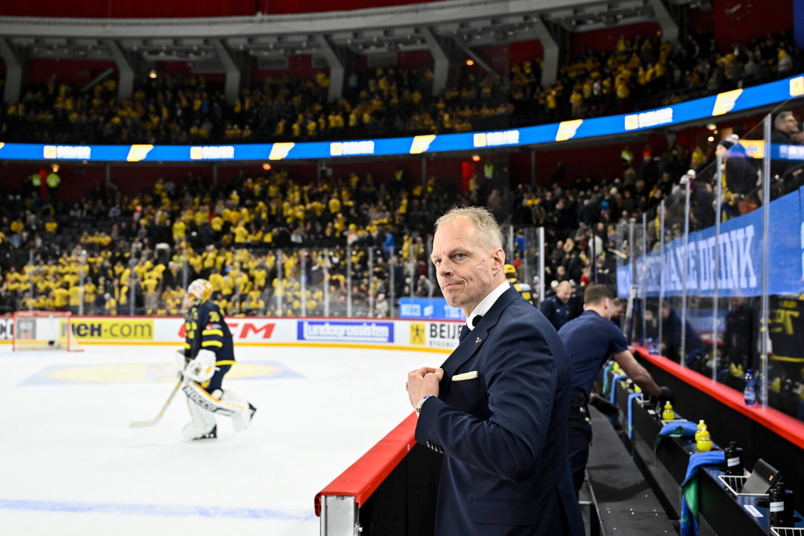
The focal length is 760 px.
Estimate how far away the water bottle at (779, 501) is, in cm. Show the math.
Edge pixels: (780, 480), (781, 527)
True span ~ 18.6 cm
Span in pixels = sqrt((781 - 780)**2 + (527 - 480)**2) = 47 px
Depth = focal length * true span / span in pixels = 760 * 18.6 / 47 = 300.8 cm
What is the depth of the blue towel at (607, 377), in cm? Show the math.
Edge pixels: (610, 361), (604, 394)
True span ~ 41.6 cm
Span in pixels = sqrt((610 - 604)**2 + (394 - 361)**2) = 34 px
Depth = focal length * true span / span in pixels = 760 * 41.6 / 34 = 929.9 cm
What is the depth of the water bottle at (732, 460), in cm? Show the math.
Edge pixels: (733, 441), (736, 475)
True span ~ 17.5 cm
Span in pixels = sqrt((736 - 733)**2 + (475 - 441)**2) = 34 px
Depth = focal length * true span / span in pixels = 760 * 17.5 / 34 = 391.2 cm
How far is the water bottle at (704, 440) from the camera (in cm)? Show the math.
Edge pixels: (701, 428), (708, 451)
True span ~ 14.2 cm
Span in pixels = sqrt((708 - 701)**2 + (451 - 428)**2) = 24 px
Depth = focal length * true span / span in pixels = 760 * 14.2 / 24 = 449.7 cm
